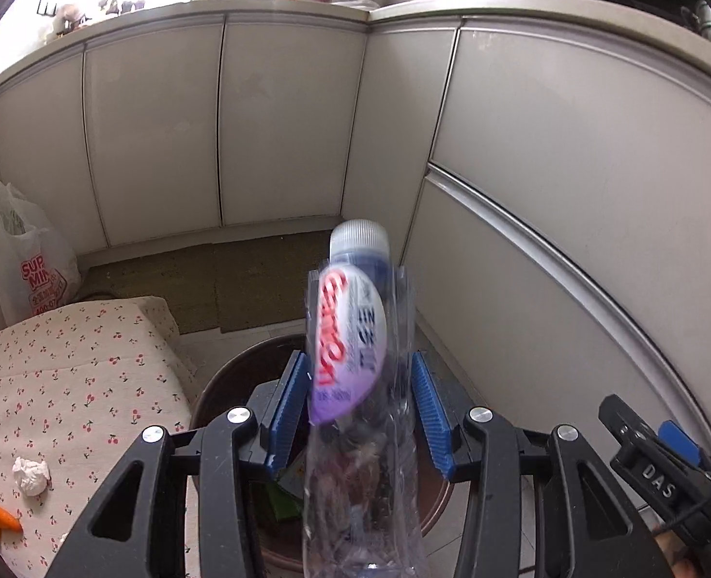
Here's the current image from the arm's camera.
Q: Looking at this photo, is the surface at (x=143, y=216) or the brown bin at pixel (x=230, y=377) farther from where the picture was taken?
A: The surface at (x=143, y=216)
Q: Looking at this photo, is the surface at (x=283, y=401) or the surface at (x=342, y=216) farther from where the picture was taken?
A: The surface at (x=342, y=216)
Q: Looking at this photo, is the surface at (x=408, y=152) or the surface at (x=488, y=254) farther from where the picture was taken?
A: The surface at (x=408, y=152)
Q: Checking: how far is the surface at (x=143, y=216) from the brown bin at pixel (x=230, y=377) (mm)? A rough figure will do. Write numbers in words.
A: Seven hundred twenty millimetres
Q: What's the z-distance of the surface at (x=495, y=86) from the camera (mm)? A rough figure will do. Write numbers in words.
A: Three hundred fifty-two millimetres
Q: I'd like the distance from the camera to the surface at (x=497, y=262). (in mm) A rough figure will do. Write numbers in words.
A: Four hundred forty-one millimetres
